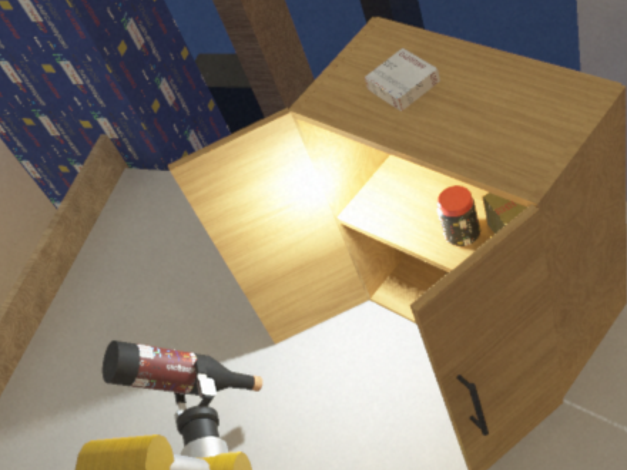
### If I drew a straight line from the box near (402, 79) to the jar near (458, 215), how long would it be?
roughly 0.24 m

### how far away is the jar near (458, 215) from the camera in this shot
roughly 1.42 m

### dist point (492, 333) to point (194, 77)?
roughly 1.33 m

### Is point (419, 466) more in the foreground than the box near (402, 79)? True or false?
false

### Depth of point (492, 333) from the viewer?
roughly 1.26 m

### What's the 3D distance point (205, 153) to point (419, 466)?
roughly 0.68 m

